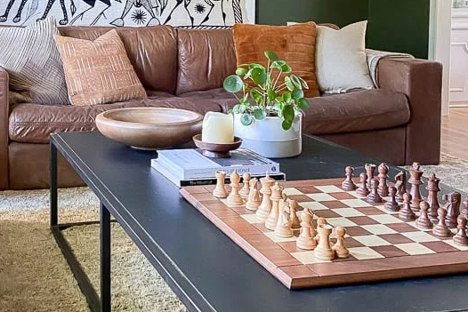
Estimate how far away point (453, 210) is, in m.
1.887
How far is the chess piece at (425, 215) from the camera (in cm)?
192.2
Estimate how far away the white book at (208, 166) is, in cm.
246.9
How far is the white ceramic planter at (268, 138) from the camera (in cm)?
277.5
